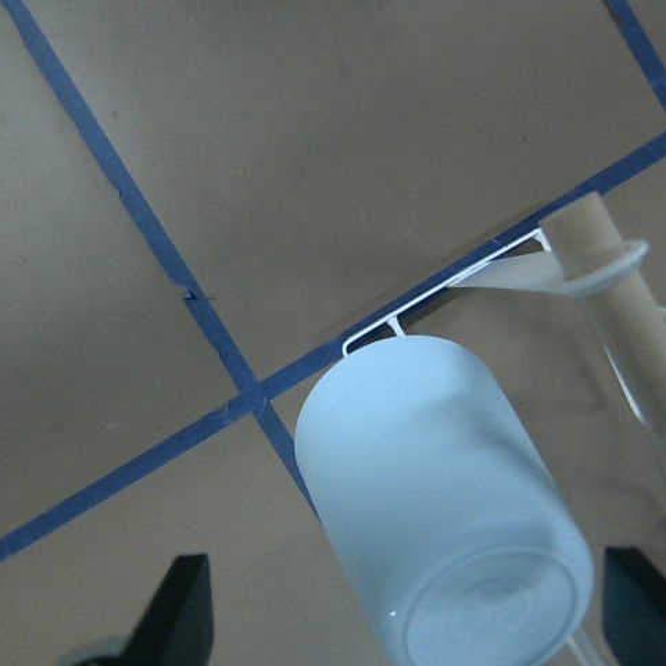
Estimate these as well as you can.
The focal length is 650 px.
<question>whats the distance to the IKEA cup at (458,544) from the gripper fingers</question>
<answer>about 0.8 inches</answer>
